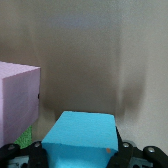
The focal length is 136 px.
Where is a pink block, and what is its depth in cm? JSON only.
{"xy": [8, 105], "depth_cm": 10.5}
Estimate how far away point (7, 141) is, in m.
0.11
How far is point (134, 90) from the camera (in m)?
0.15
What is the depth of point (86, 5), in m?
0.13
